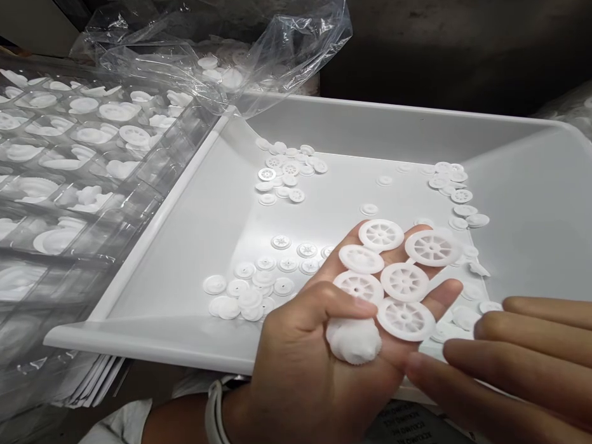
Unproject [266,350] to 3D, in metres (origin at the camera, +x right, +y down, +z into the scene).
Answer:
(-0.013, 0.073, 0.086)

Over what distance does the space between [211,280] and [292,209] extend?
16.4 centimetres

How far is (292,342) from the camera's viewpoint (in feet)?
0.277

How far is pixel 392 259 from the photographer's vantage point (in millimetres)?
132

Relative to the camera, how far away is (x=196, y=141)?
0.827 ft

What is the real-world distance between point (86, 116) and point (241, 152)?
180mm

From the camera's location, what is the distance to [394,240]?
13.7 cm

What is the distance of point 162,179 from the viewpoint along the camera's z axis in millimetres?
217

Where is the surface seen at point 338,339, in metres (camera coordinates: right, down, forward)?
(0.020, 0.075, 0.099)

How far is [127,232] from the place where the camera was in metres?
0.204

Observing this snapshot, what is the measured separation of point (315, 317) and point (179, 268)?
0.173 m

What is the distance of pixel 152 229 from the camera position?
0.190m

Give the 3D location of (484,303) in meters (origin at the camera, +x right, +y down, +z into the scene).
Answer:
(0.227, 0.131, 0.258)

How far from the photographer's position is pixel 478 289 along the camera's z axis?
27.0cm

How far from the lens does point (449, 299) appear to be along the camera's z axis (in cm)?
11.7

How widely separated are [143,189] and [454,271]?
39.3 centimetres
